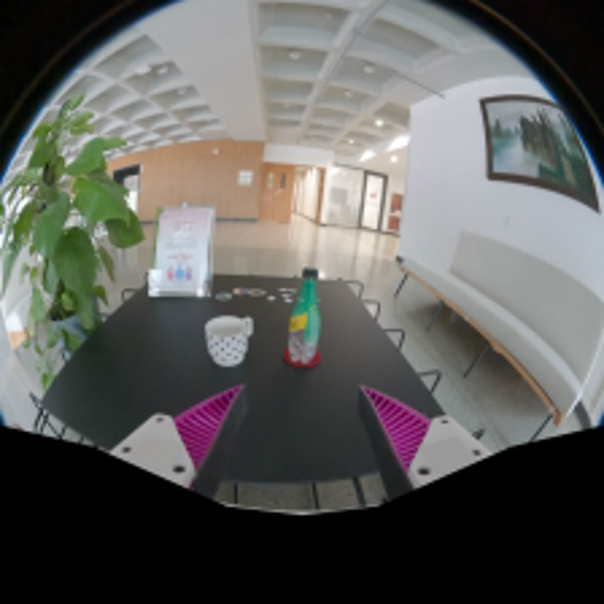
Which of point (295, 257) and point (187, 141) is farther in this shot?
point (187, 141)

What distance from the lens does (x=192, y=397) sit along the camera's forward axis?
0.378 meters

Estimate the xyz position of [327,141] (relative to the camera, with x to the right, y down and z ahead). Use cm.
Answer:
(74.3, -468.5, 573.8)

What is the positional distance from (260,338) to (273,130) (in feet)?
22.094

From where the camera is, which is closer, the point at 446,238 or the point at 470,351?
the point at 470,351

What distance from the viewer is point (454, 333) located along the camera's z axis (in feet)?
5.211

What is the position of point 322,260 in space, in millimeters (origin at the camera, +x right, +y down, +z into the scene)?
(307, -633, 3593)

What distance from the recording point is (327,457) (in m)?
0.303

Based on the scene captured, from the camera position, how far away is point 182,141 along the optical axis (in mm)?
5133

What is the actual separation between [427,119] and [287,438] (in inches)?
162.16

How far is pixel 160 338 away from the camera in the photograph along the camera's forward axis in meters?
0.530

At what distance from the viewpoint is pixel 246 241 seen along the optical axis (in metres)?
4.598

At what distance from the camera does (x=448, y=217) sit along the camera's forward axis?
2.331 meters

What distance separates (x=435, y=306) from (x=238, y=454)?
235.8 cm

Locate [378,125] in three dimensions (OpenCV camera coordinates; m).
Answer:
(1.807, -4.151, 4.165)

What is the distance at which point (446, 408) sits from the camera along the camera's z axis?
836 millimetres

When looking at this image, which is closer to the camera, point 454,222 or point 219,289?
point 219,289

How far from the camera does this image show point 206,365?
1.547 ft

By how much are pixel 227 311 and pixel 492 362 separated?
1.680 m

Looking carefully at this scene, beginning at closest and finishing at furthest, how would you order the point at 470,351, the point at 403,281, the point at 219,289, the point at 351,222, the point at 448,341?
1. the point at 219,289
2. the point at 470,351
3. the point at 448,341
4. the point at 403,281
5. the point at 351,222

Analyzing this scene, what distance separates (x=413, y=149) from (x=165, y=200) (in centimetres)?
651.6

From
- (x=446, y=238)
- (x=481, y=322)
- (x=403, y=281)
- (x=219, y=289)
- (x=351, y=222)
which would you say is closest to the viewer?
(x=219, y=289)

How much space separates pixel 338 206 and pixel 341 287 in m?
6.018
